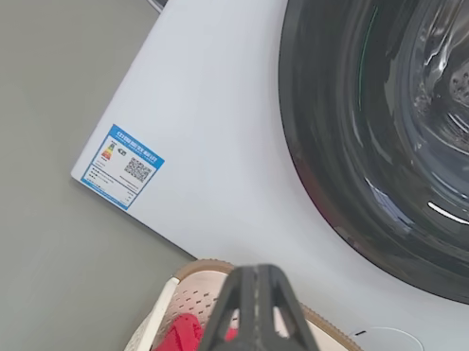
Before I do anything, I need to know how wide the blue-bordered label is. Measure in mm. Digits only.
70
What's the camera's distance to the laundry basket, in mm? Digits only.
512
the depth at the blue-bordered label, in mm? Digits only.
564
